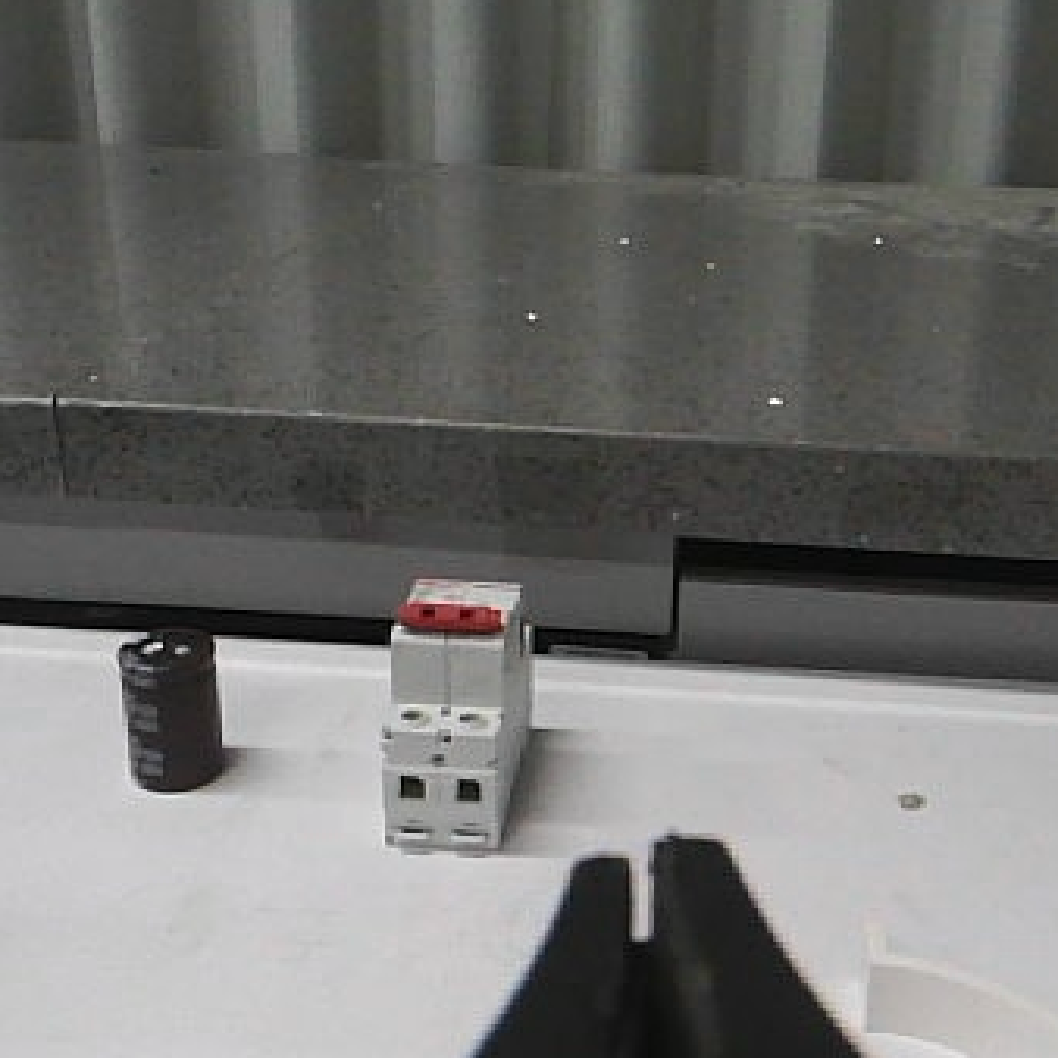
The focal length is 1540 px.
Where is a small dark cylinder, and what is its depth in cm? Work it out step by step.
Location: (170, 662)
Endpoints: (163, 630), (180, 788)
Size in the image = sqrt((180 - 163)^2 + (788 - 630)^2) = 159 px
Physical size: about 5.2 cm
Distance from the camera = focal length * physical size / size in the image = 1540 * 5.2 / 159 = 50.4 cm
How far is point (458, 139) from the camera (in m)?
1.063
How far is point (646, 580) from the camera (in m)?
0.589
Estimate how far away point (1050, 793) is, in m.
0.517
